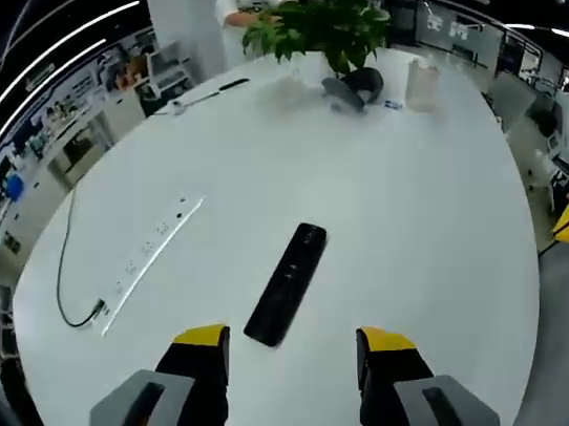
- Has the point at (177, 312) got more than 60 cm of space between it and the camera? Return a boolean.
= false
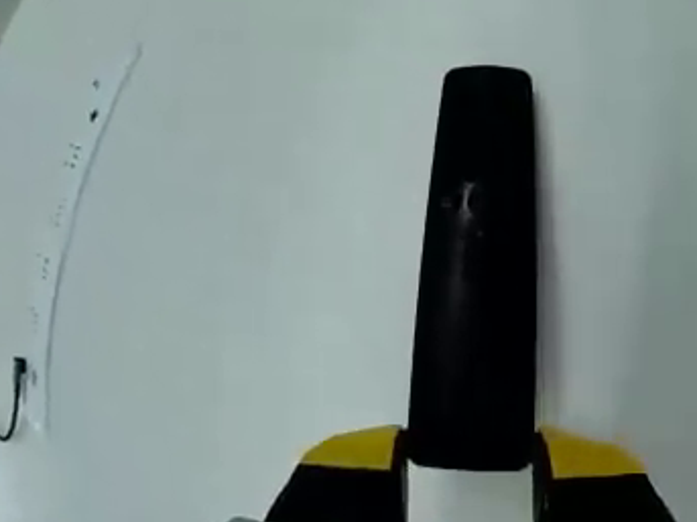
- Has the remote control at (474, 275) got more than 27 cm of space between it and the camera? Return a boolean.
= false
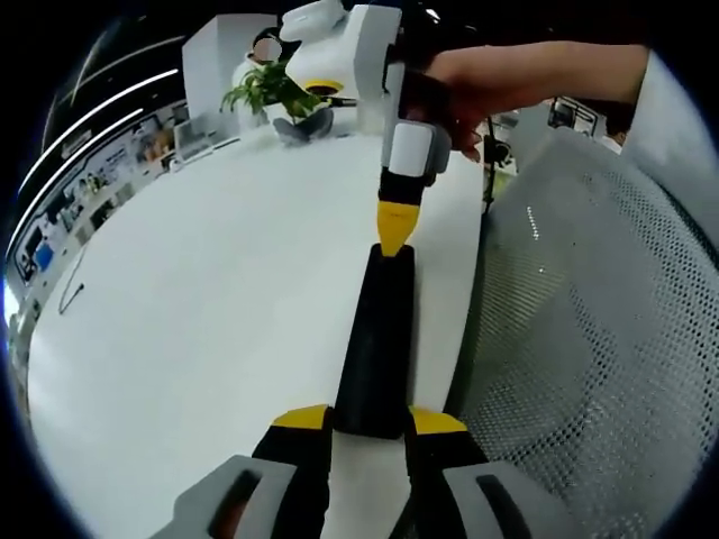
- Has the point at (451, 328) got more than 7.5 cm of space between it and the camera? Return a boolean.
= true
